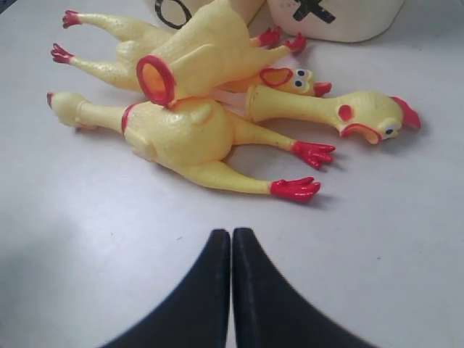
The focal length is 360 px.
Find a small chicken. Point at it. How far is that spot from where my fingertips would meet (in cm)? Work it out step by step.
Where the fingertips would meet: at (229, 253), depth ≈ 12.0 cm
Small chicken: at (189, 138), depth ≈ 33.5 cm
Forward = object depth - fingertip depth = 33.5 - 12.0 = 21.5 cm
Right of the fingertips ≈ -3.8 cm
Down from the fingertips ≈ -5.1 cm
Total distance = sqrt(forward^2 + right^2 + down^2) = sqrt(21.5^2 + (-3.8)^2 + (-5.1)^2) = 22.4 cm
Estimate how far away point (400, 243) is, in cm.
29.2
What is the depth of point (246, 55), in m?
0.362
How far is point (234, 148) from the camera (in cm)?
39.8
